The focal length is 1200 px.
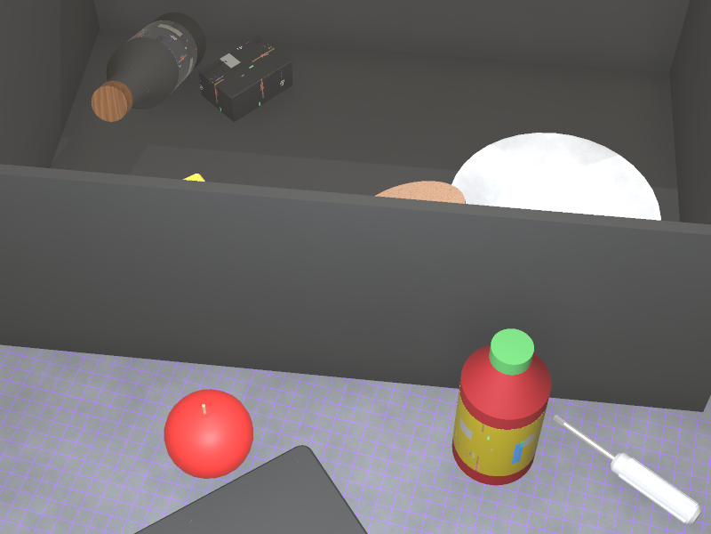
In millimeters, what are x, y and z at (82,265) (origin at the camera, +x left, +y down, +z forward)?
(205, -1, 898)

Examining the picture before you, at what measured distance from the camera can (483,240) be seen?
0.82 metres

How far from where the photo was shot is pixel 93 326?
0.96m

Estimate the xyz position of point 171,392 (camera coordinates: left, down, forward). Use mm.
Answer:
(149, 102, 973)

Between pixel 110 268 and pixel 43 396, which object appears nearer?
pixel 110 268

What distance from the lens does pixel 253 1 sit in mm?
1184

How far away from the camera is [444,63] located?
3.951 ft

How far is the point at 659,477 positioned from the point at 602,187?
298mm

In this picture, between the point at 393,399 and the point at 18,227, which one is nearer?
the point at 18,227

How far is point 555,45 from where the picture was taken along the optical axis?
3.890 ft

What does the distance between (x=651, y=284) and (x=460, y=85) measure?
1.341ft

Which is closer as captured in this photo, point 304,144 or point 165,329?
point 165,329

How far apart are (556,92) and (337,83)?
0.712ft

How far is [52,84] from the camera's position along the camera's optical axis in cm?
110.5

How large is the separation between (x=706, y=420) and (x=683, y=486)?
0.07 metres

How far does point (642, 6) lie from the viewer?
1136 millimetres

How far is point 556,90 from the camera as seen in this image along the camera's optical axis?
3.875 feet

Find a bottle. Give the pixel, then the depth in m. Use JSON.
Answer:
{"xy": [500, 409], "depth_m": 0.841}
